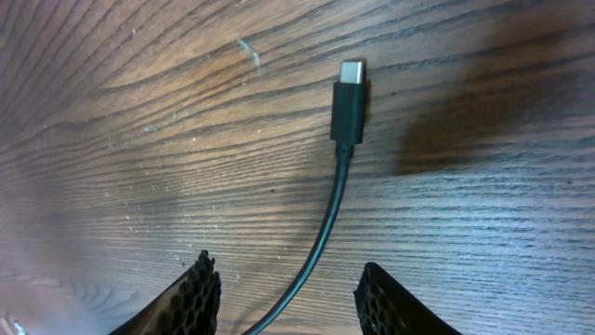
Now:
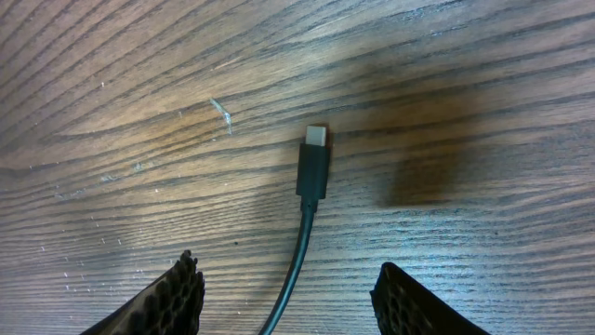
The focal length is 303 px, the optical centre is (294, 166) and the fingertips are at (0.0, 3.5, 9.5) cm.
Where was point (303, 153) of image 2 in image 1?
[337, 94]
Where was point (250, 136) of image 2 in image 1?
[281, 77]
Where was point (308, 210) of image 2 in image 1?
[343, 156]
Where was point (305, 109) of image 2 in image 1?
[339, 42]
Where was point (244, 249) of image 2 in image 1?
[281, 197]
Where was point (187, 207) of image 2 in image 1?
[224, 155]
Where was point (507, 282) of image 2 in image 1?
[577, 238]
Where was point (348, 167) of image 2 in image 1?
[388, 107]
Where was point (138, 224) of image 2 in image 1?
[181, 172]
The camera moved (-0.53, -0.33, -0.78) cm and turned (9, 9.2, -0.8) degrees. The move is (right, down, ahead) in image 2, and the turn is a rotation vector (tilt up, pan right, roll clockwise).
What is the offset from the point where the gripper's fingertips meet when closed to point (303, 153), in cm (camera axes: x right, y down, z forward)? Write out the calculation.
Match in image 1: (337, 94)
Lens distortion: small
With the camera's turn undone = (337, 94) rotated by (-9, -9.2, 0.8) degrees = (288, 144)
Parallax in x = 288 - 303 = -15 px
Pixels from centre = 288 - 294 = -6 px
Depth = (focal length · move right - pixels from centre · move ahead) / parallax = (303 · (-0.53) - (-6) · (-0.78)) / (-15) = (-160.59 - 4.68) / (-15) = -165.27 / (-15) = 11.0 cm
Right of the camera = (x - centre x) · depth / focal length = (303 - 294) · 11.0 / 303 = 0.3 cm
Down from the camera = (y - centre y) · depth / focal length = (153 - 166) · 11.0 / 303 = -0.5 cm
From the fingertips = (right, down, depth) - fingertips = (0.3, -0.5, 11.0) - (0.0, 3.5, 9.5) = (0.3, -4.0, 1.5) cm
Would closing now pinch that exact spot? no
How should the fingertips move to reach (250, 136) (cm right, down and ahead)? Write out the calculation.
Match in image 1: (281, 77)
Lens distortion: small
With the camera's turn undone = (281, 77) rotated by (-9, -9.2, 0.8) degrees = (234, 125)
Parallax in x = 234 - 250 = -16 px
Pixels from centre = 234 - 294 = -60 px
Depth = (focal length · move right - pixels from centre · move ahead) / parallax = (303 · (-0.53) - (-60) · (-0.78)) / (-16) = (-160.59 - 46.8) / (-16) = -207.39 / (-16) = 13.0 cm
Right of the camera = (x - centre x) · depth / focal length = (250 - 294) · 13.0 / 303 = -1.9 cm
Down from the camera = (y - centre y) · depth / focal length = (136 - 166) · 13.0 / 303 = -1.3 cm
From the fingertips = (right, down, depth) - fingertips = (-1.9, -1.3, 13.0) - (0.0, 3.5, 9.5) = (-1.9, -4.8, 3.5) cm
Would closing now pinch that exact spot? no
